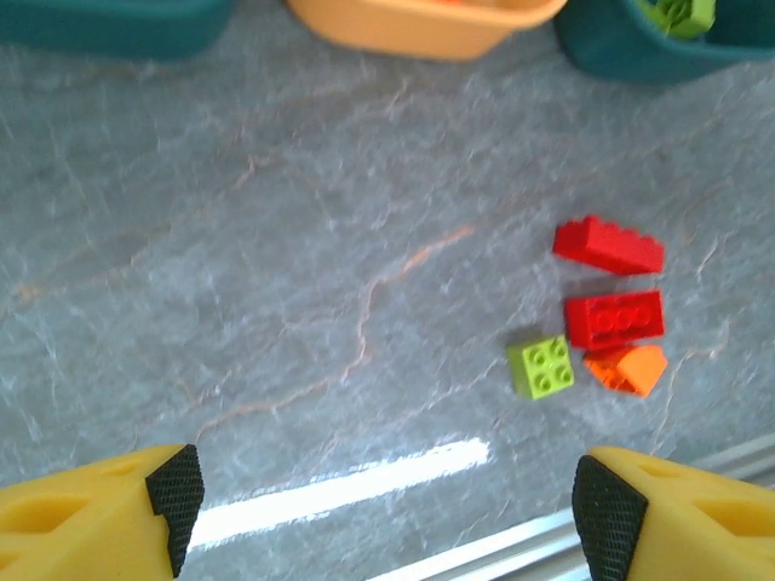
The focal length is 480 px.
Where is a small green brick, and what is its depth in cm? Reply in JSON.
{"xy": [541, 372], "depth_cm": 28.9}
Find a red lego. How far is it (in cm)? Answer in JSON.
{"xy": [596, 242], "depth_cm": 29.1}
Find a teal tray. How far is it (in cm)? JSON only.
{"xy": [125, 29], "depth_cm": 19.8}
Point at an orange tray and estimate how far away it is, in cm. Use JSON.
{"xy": [424, 29], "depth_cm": 24.4}
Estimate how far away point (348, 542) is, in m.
0.27
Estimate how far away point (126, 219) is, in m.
0.23
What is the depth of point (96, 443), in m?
0.23
